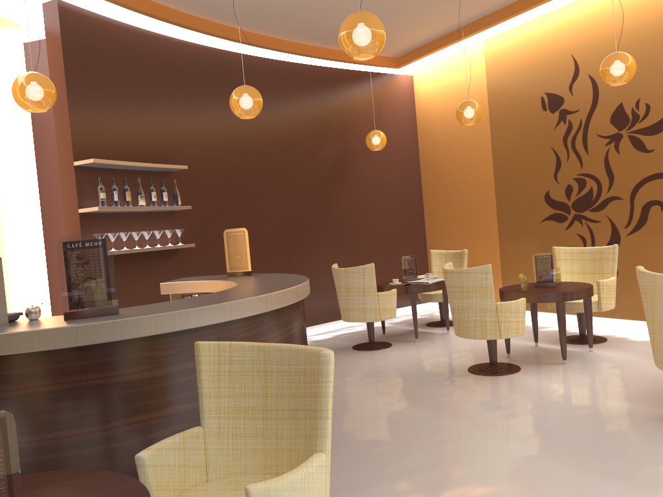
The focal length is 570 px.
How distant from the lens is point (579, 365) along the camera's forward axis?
5.23 metres

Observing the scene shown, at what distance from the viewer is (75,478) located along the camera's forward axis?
193 cm

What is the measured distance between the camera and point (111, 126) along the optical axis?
5834 millimetres

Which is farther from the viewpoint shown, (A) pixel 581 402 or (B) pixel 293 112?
(B) pixel 293 112

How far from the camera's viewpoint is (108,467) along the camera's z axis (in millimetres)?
2739

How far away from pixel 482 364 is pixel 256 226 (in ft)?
11.2

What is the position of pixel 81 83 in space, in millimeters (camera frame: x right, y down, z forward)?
(-2414, -1596, 5540)

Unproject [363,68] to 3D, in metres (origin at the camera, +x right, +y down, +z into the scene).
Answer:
(0.50, -2.80, 8.90)

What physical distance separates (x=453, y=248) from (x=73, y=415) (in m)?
6.97

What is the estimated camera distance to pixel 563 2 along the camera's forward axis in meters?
6.81

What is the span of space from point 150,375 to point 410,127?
7262 mm

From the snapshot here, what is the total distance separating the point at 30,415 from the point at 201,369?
938 mm

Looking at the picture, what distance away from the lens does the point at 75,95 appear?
547 cm

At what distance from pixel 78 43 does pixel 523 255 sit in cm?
589

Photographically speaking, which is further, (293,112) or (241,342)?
(293,112)

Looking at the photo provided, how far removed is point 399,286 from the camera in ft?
22.7

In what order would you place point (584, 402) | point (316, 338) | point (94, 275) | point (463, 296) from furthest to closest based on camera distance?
point (316, 338) → point (463, 296) → point (584, 402) → point (94, 275)

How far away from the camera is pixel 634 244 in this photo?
21.2 ft

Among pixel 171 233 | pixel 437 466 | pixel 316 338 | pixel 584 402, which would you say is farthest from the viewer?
pixel 316 338

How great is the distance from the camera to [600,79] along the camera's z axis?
662 centimetres

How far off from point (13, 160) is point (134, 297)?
1779 millimetres

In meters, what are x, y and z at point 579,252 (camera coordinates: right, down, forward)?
(2.81, 0.04, 6.51)

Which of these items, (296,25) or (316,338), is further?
(316,338)
